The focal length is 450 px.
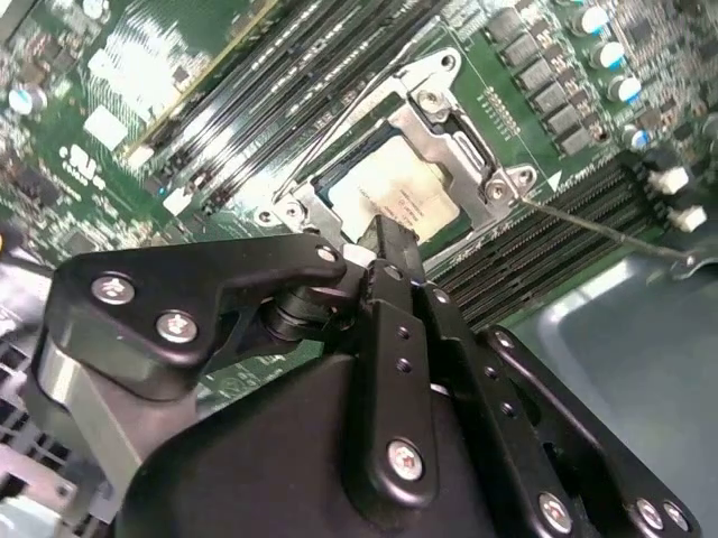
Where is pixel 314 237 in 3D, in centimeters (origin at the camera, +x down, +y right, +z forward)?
(-0.8, -1.1, 11.7)

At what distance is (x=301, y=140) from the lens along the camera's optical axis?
0.175 m

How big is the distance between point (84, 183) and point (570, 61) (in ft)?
0.653

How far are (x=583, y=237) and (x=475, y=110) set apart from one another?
0.250 ft

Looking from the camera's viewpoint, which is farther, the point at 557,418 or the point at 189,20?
the point at 189,20

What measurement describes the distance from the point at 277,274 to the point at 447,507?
0.182ft

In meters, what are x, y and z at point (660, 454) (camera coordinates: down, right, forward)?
(0.061, 0.099, 0.143)

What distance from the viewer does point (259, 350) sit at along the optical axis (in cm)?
10.4

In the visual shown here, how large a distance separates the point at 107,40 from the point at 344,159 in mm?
96

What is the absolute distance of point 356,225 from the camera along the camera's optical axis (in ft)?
0.611

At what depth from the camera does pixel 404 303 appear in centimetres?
11.2

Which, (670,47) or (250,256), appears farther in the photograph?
(670,47)

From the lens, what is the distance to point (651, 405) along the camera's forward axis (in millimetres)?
156

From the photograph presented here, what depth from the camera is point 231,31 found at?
6.20 inches

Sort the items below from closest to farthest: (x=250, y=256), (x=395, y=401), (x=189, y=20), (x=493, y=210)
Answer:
(x=395, y=401) → (x=250, y=256) → (x=189, y=20) → (x=493, y=210)

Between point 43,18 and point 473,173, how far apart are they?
16.4 centimetres

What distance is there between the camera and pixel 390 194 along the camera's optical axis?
0.587 ft

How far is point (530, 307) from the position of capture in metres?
0.214

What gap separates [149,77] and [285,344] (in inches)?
4.81

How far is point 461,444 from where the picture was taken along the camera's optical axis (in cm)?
8.1

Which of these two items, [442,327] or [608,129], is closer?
[442,327]

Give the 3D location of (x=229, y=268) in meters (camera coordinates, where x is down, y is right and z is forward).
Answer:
(0.000, -0.026, 0.089)

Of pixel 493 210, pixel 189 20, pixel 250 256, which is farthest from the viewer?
pixel 493 210
